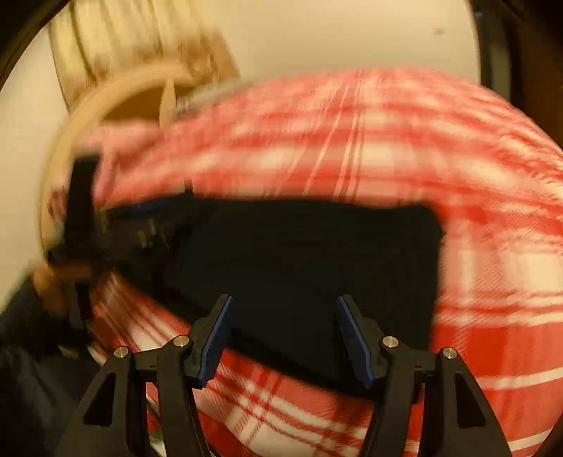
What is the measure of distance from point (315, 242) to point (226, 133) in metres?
0.493

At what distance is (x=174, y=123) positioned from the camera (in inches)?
46.16

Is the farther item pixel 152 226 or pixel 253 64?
pixel 253 64

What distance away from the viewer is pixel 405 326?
110mm

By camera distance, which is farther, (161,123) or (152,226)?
(161,123)

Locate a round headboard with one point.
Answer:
[115,102]

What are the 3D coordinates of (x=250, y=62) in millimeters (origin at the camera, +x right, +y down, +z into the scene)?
(-336, -1804, 1595)

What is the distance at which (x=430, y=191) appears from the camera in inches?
7.18

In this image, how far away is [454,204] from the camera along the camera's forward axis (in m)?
0.161

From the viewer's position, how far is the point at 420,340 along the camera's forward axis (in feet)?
0.335

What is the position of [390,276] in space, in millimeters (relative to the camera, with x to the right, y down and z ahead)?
(71, 23, 131)

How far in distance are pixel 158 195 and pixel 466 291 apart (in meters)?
0.486

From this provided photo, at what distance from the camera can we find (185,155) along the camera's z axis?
0.505 metres

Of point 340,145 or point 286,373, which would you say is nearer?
point 286,373

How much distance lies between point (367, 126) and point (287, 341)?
0.378 metres

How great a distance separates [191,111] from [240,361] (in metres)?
1.406

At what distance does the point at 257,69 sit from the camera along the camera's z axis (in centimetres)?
168.3

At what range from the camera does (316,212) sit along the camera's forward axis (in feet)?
0.625
